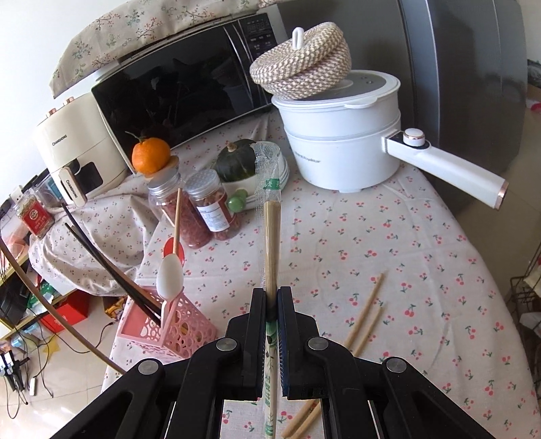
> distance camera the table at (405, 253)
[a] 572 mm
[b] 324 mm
b
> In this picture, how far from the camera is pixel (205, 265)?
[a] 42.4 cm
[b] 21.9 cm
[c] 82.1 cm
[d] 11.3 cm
a
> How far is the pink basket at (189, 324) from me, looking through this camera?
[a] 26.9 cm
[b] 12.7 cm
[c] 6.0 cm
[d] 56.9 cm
a
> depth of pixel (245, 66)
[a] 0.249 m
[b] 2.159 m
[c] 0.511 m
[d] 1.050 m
c
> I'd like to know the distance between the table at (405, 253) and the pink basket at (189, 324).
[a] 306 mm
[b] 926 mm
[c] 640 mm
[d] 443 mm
a
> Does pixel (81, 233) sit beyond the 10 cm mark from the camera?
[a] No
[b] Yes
b
